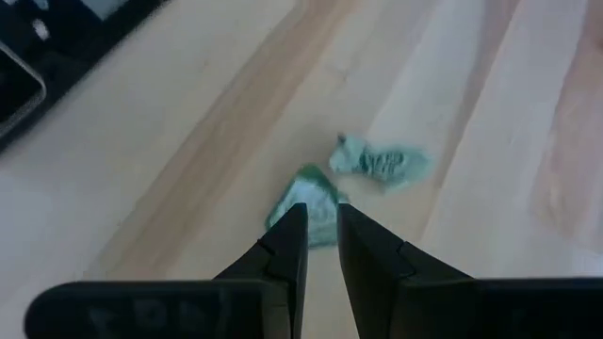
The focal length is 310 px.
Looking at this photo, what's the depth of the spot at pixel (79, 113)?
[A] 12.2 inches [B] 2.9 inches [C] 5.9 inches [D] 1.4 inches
[C]
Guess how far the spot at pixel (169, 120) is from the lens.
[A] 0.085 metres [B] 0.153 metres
[B]
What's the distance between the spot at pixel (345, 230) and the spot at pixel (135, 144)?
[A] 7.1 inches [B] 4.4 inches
[B]
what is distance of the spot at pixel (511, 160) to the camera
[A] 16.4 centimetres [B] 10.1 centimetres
[A]
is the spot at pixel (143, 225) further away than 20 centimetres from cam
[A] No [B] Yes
[A]
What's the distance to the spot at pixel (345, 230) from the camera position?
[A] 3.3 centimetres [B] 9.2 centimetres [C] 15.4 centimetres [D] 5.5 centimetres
[B]
